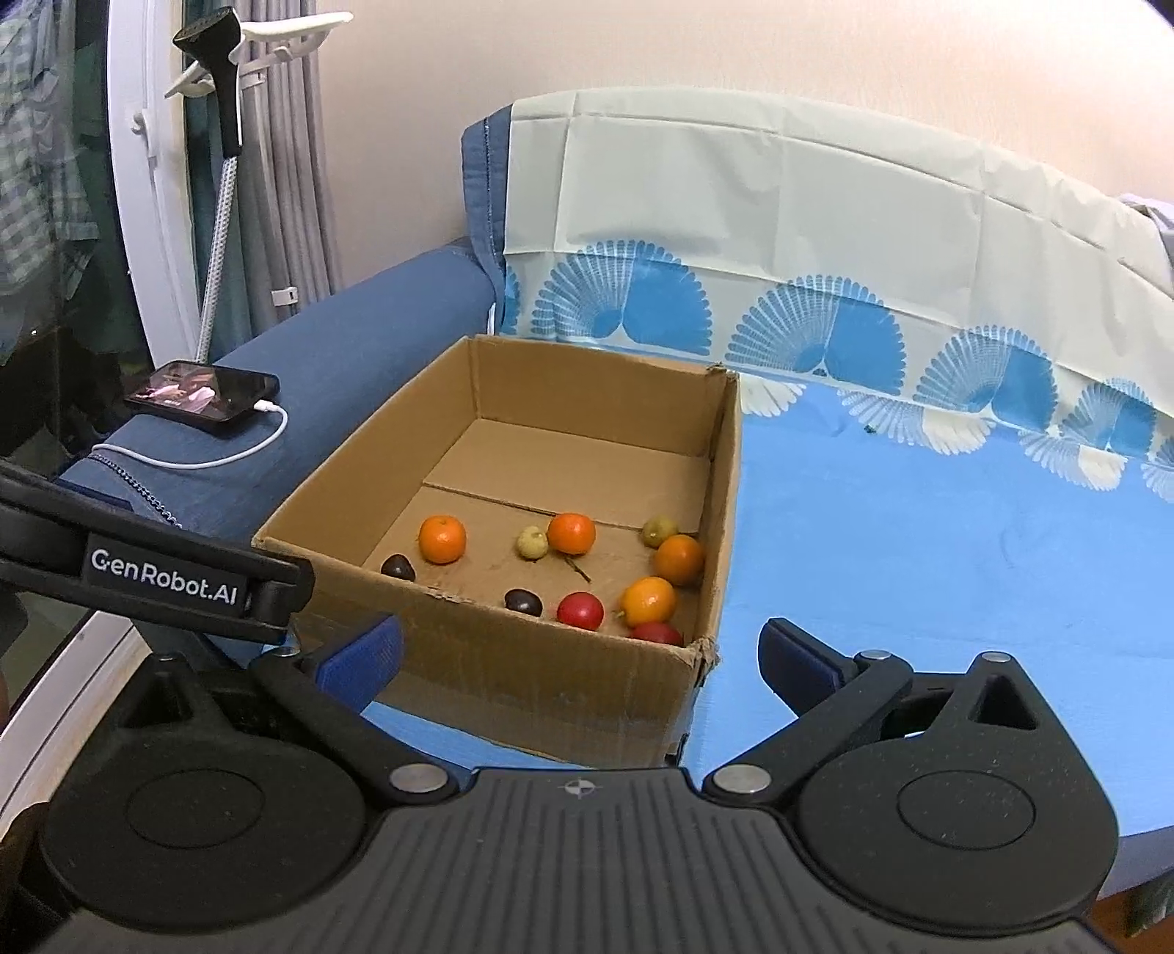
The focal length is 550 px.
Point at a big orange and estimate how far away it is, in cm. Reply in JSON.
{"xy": [442, 534], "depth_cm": 41.2}
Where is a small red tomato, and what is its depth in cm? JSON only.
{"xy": [580, 610], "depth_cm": 36.3}
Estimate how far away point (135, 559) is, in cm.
8.6
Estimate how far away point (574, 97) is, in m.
0.652
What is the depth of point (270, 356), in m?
0.460
